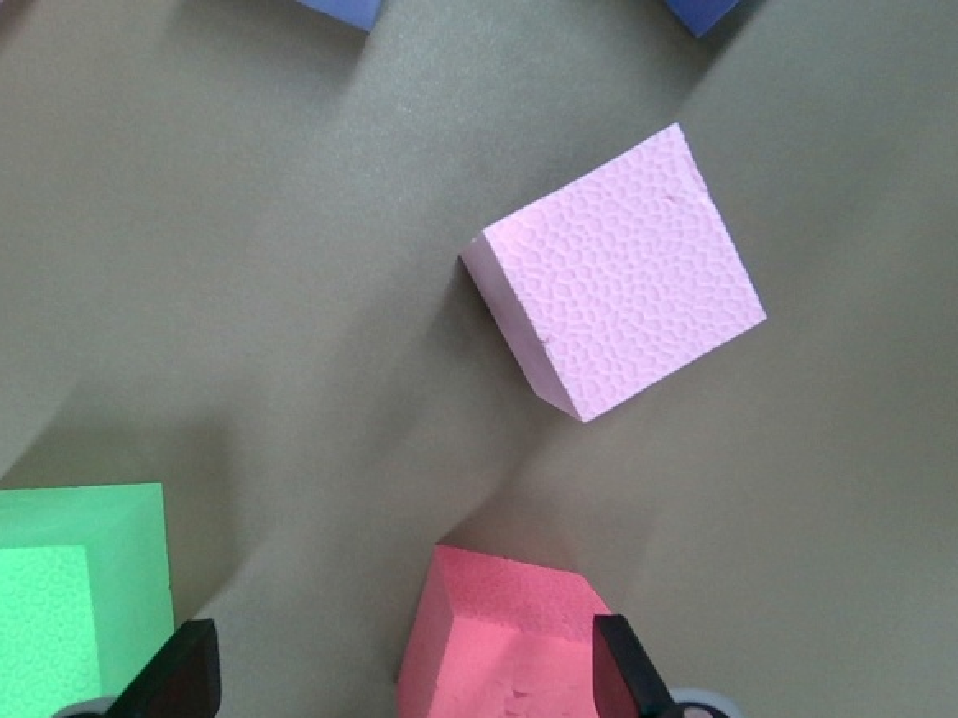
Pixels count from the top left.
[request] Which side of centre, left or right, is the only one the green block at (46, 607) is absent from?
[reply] right
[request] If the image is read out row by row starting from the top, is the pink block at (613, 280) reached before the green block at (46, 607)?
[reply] yes
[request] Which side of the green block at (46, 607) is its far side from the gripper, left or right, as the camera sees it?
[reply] left
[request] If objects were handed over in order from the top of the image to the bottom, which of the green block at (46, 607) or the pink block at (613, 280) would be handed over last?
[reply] the green block
